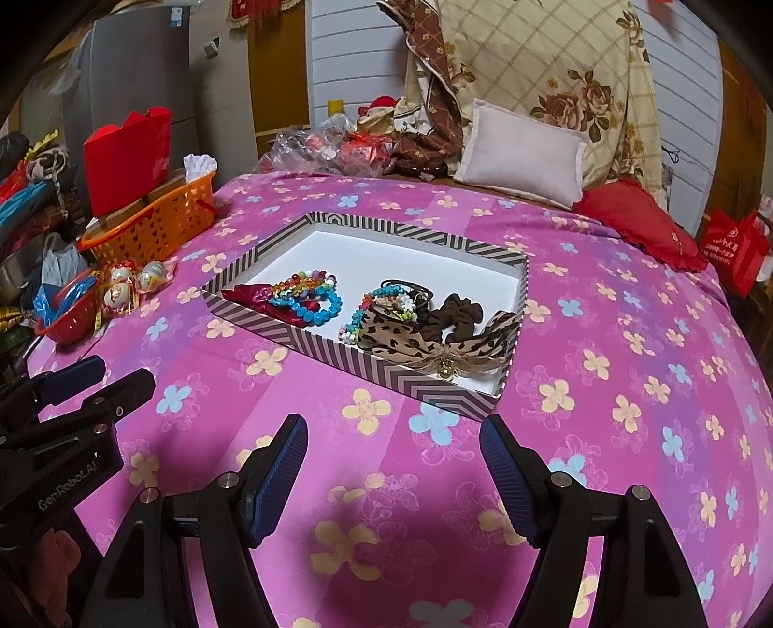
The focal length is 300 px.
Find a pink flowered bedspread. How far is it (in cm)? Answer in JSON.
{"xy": [637, 380], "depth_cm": 23.8}
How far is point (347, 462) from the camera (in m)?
0.198
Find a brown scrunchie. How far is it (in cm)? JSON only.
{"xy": [460, 312], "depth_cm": 26.4}
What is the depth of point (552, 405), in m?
0.226
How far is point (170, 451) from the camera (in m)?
0.191
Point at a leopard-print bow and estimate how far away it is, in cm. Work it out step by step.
Pixel: (385, 336)
Opposite edges: (357, 341), (510, 345)
Apparent span = √((510 - 357)² + (345 - 341)²) = 153 px
Physical span ≈ 13.0 cm
Depth = focal length × physical span / apparent span = 300 × 13.0 / 153 = 25.5 cm
